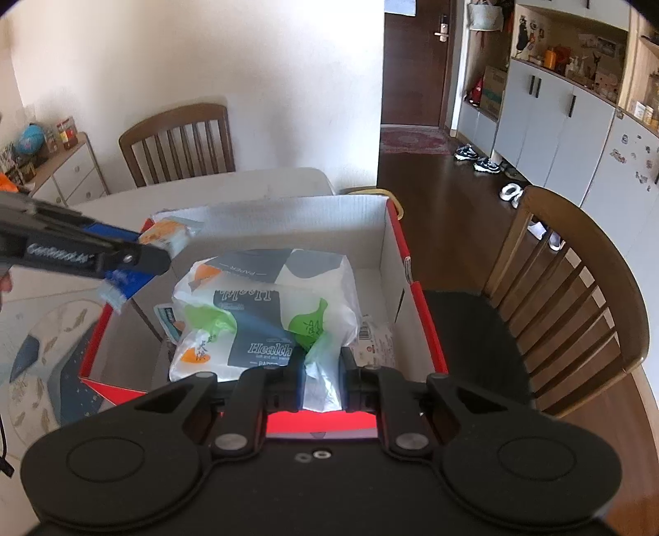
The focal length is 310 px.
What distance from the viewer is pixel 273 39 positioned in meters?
0.83

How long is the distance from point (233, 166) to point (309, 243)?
95.6 cm

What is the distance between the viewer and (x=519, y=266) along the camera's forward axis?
1.37m

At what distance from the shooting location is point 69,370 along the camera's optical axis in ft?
0.95

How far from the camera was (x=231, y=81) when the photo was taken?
0.94 meters

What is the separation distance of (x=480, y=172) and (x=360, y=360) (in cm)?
236.6

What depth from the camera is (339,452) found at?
0.05 meters

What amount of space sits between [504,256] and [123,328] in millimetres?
762

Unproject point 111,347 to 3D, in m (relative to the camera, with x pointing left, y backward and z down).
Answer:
(0.189, -0.223, 0.058)

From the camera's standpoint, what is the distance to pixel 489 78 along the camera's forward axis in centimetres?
174.6

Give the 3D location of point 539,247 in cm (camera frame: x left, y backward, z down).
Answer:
(-48.6, -56.1, -8.0)

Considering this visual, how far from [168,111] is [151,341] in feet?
3.33

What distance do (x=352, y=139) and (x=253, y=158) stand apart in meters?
0.42

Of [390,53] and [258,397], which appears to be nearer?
[258,397]

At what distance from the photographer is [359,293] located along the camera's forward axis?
1.186ft

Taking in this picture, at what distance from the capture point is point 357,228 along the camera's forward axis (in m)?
0.34

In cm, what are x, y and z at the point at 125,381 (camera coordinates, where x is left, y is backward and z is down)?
(18.7, -23.7, 9.4)

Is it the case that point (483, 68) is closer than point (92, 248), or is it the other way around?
point (92, 248)

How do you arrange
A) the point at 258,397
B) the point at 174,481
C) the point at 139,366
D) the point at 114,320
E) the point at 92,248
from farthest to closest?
the point at 139,366
the point at 114,320
the point at 92,248
the point at 258,397
the point at 174,481

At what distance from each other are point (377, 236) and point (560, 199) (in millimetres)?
456

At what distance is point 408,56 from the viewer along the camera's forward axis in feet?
6.90

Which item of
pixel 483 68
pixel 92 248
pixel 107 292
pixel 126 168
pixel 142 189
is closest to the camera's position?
pixel 92 248

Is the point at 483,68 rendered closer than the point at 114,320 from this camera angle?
No
